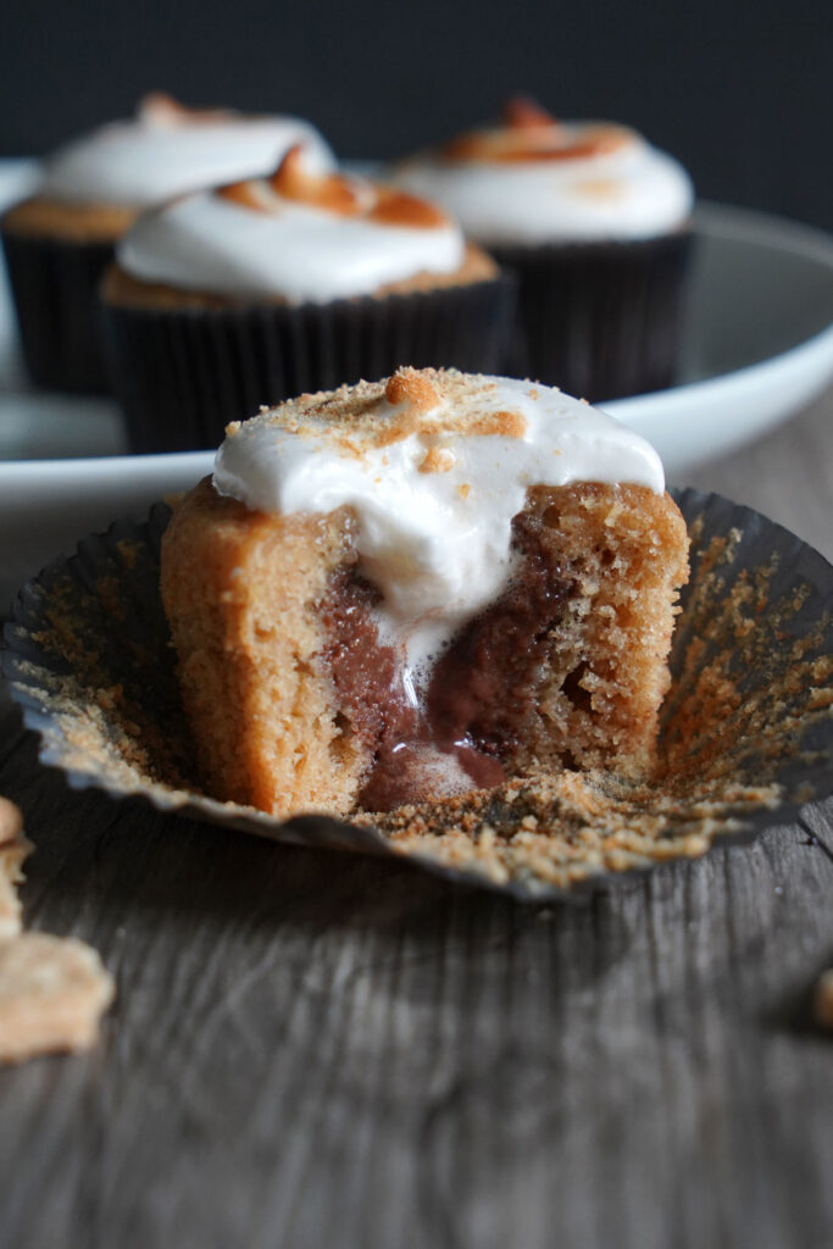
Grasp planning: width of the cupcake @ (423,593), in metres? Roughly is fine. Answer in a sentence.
The breadth of the cupcake @ (423,593) is about 0.06 m.
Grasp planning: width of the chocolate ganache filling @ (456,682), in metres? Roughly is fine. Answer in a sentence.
The breadth of the chocolate ganache filling @ (456,682) is about 0.03 m.
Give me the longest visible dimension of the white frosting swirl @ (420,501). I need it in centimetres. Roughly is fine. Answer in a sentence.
Lengthwise, the white frosting swirl @ (420,501) comes in at around 5 cm.
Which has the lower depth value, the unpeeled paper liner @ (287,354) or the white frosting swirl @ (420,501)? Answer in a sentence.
Of the unpeeled paper liner @ (287,354) and the white frosting swirl @ (420,501), the lower depth value goes to the white frosting swirl.
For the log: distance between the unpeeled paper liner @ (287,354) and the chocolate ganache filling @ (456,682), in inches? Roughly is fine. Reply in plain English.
Straight-line distance, the unpeeled paper liner @ (287,354) to the chocolate ganache filling @ (456,682): 4 in.
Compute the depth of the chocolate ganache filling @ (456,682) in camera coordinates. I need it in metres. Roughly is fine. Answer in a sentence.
Relative to the camera, the chocolate ganache filling @ (456,682) sits at a depth of 0.26 m.
